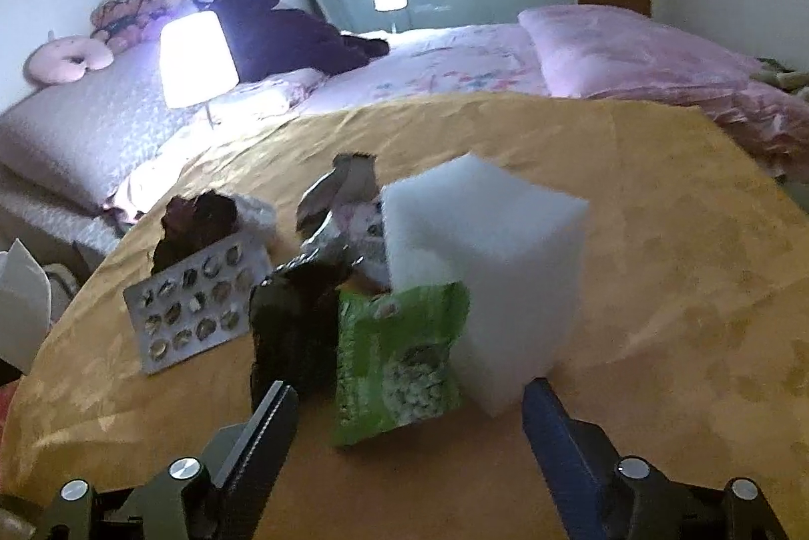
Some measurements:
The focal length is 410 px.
In the wrist camera image, does the black crumpled wrapper at x=294, y=314 need to be moved right or left to be at the white foam block at x=494, y=281?
Answer:
right
To get to the white foam block at x=494, y=281, must the dark red wrapper at x=197, y=220 move right or left in the picture?
Answer:
right
At a 3 cm opening, is the green snack bag at x=397, y=361 too wide for the gripper fingers?
Answer:
yep
Toward which side of the frame must the blister pack be moved to get to the white foam block at x=494, y=281? Say left or right.
Answer:
right
